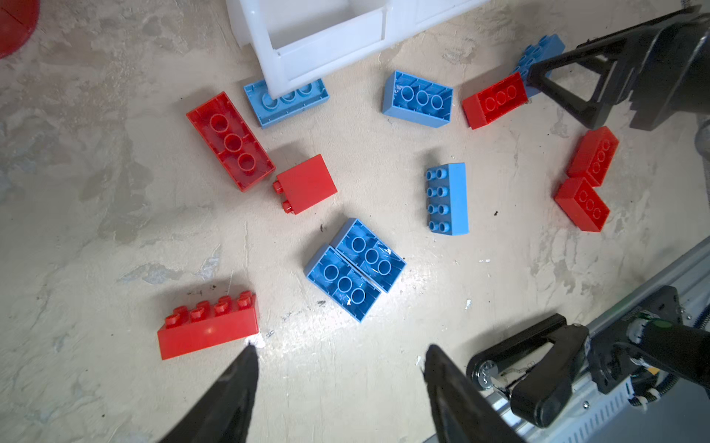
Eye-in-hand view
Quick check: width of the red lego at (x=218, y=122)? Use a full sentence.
The width across the red lego at (x=218, y=122) works out to 3.2 centimetres.

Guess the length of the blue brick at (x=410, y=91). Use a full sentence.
The length of the blue brick at (x=410, y=91) is about 6.9 centimetres.

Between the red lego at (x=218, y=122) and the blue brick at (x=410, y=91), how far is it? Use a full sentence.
The 3D distance between the blue brick at (x=410, y=91) and the red lego at (x=218, y=122) comes to 16.8 centimetres.

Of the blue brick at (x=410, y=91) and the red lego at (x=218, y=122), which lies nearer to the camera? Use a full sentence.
Of the blue brick at (x=410, y=91) and the red lego at (x=218, y=122), the shallower in depth is the red lego.

